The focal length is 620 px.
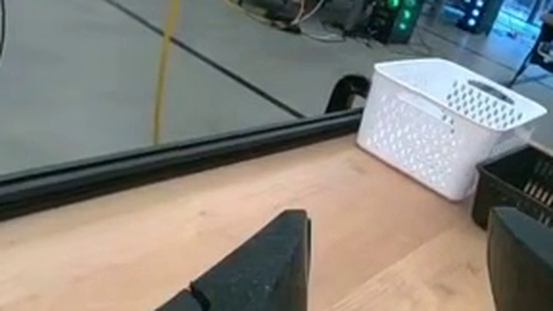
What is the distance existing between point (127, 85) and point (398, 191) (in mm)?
2335

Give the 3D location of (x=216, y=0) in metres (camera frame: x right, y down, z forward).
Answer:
(-0.437, -1.142, 4.597)

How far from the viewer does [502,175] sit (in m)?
0.595

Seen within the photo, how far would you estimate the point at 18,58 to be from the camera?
2671 millimetres

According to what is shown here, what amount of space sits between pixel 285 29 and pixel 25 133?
261.3 cm

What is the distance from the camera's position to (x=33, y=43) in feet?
9.425

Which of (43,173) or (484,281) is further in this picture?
(484,281)

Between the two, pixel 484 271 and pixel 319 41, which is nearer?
pixel 484 271

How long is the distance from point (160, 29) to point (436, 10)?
2.865 m

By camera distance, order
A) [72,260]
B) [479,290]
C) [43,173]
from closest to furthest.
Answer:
[72,260]
[43,173]
[479,290]

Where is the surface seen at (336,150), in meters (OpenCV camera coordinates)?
(0.061, -0.005, 0.615)

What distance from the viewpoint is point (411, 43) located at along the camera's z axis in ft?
16.075

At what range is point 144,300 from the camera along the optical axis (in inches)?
13.88

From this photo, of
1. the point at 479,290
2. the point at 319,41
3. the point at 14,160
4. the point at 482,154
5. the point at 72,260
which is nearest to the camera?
the point at 72,260

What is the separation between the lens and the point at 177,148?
1.607ft

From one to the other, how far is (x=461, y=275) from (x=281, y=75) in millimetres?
3104

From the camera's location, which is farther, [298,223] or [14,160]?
[14,160]

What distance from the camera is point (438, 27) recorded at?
5343 mm

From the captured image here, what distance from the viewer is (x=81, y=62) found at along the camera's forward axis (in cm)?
283.1

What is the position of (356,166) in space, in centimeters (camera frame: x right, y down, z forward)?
(7.8, 1.0, 60.0)

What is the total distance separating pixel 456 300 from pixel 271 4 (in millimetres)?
4490

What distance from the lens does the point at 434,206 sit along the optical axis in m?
0.565

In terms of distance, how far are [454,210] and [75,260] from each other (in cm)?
34.7
